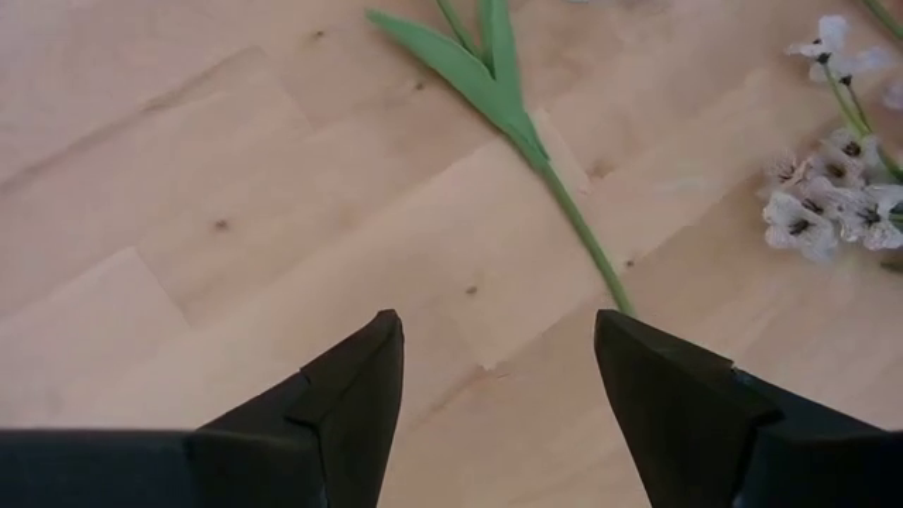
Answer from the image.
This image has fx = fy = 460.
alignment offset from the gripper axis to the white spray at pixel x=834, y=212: 18 cm right, 0 cm up
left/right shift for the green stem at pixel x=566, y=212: 5 cm right
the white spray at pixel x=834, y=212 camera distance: 22 cm
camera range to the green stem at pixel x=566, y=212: 23 cm
